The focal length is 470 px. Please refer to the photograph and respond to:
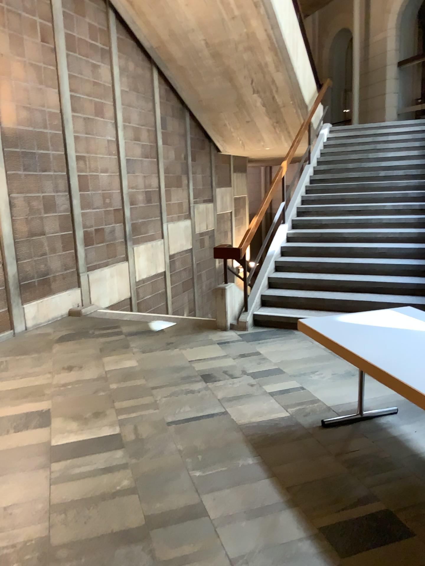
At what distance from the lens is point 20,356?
4637mm

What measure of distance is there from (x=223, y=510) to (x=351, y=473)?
2.54 feet

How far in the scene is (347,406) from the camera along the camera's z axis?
338cm

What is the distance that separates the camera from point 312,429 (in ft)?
10.1

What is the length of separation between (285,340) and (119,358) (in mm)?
1686

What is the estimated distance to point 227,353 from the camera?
4.50 metres

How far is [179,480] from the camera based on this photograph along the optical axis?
2607 millimetres

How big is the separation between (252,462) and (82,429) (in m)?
1.21

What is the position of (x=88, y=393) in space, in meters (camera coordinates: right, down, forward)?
(-0.98, 0.93, 3.73)

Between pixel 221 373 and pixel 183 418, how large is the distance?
808 millimetres

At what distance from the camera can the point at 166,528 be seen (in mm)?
2240

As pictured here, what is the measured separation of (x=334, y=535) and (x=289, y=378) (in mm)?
1779

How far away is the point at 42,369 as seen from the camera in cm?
428

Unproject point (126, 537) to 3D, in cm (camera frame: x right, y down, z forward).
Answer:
(-40, 122, 219)

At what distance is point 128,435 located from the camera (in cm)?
309

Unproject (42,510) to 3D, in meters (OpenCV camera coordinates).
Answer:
(-0.87, 1.20, 2.40)

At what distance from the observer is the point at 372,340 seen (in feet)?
8.55
